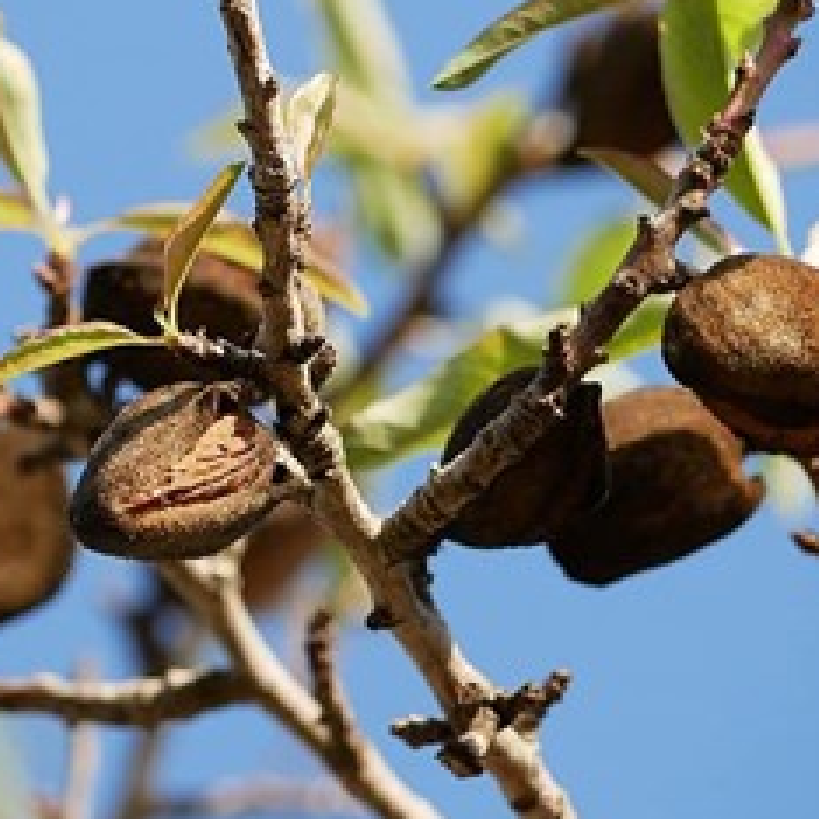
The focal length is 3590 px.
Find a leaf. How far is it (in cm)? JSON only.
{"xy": [243, 250], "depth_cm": 52.1}
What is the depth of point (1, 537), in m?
0.556
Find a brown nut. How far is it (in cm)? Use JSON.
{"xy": [785, 358], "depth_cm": 45.3}
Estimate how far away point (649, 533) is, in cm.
49.6
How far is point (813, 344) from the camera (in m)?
0.455
